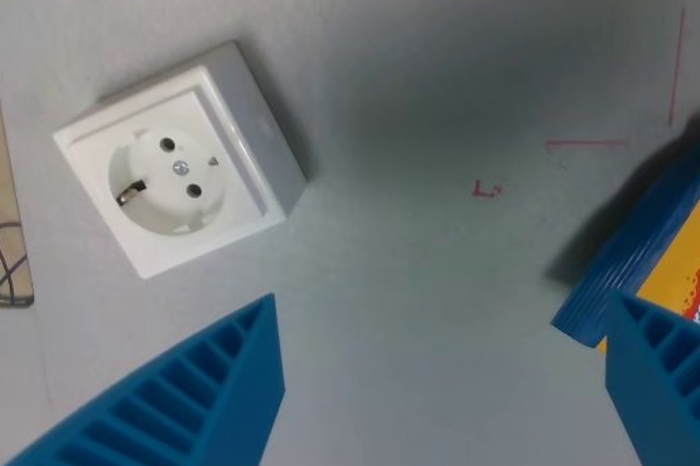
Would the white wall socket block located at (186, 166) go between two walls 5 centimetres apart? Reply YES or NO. NO
